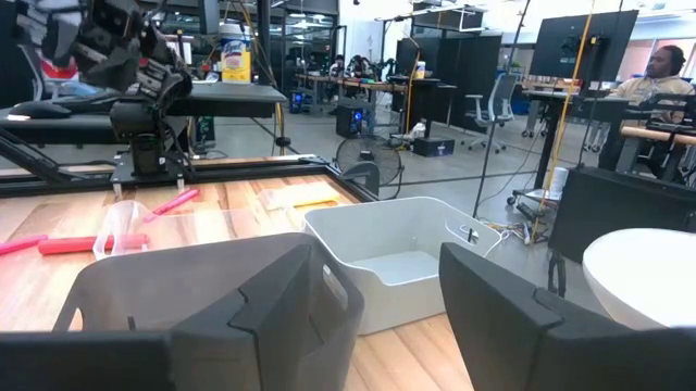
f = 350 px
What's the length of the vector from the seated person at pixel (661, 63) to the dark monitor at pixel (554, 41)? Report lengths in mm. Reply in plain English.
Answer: Taking depth into account, the seated person at pixel (661, 63) and the dark monitor at pixel (554, 41) are 1037 millimetres apart.
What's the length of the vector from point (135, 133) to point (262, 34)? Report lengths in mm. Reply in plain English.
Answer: Taking depth into account, point (135, 133) and point (262, 34) are 924 millimetres apart.
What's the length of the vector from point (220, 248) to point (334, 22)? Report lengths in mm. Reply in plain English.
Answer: Taking depth into account, point (220, 248) and point (334, 22) are 5285 millimetres apart.
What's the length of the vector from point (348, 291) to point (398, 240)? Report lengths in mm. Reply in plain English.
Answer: Taking depth into account, point (348, 291) and point (398, 240) are 227 millimetres apart.
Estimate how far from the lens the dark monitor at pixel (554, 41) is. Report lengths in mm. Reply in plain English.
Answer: The range from the camera to the dark monitor at pixel (554, 41) is 2575 millimetres.
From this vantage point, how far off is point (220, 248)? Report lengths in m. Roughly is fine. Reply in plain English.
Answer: From the lens, point (220, 248) is about 0.33 metres away.
